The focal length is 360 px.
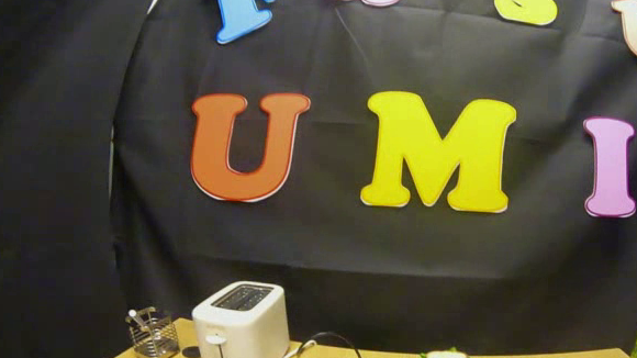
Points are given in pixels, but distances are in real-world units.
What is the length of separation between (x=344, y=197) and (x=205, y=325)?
0.430m

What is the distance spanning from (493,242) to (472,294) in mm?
148

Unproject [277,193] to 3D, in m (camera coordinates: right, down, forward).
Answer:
(-0.096, 0.036, 0.811)

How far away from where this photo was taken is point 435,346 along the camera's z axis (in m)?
0.704

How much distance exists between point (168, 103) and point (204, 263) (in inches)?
18.56

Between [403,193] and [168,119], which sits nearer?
[403,193]

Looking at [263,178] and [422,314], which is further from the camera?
[263,178]

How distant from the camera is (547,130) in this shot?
681 millimetres

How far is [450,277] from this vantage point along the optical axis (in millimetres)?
709

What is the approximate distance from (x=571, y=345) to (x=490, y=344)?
0.224 metres

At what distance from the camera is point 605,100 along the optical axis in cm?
65.2

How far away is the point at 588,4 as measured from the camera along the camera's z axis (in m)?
0.693

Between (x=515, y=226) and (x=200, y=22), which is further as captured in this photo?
(x=200, y=22)

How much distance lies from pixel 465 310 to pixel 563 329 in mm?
272

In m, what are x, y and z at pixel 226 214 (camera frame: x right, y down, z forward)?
(-0.225, 0.089, 0.828)

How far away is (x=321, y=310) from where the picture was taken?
765mm

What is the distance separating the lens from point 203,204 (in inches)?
33.07

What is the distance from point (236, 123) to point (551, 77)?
78.6 centimetres

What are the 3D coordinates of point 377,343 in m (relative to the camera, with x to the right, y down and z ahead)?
(0.116, 0.434, 0.734)

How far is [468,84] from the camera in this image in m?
0.750

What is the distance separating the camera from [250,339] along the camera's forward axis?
503 millimetres
